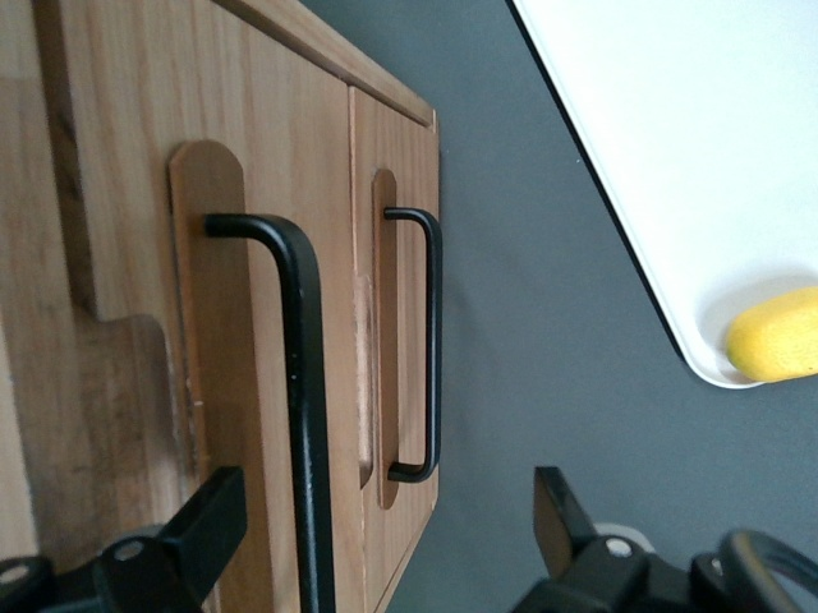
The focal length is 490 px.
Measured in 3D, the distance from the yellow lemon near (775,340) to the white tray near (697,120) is 15.6cm.
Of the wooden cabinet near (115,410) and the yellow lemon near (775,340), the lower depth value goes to the wooden cabinet.
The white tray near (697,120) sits 33.6cm from the camera.
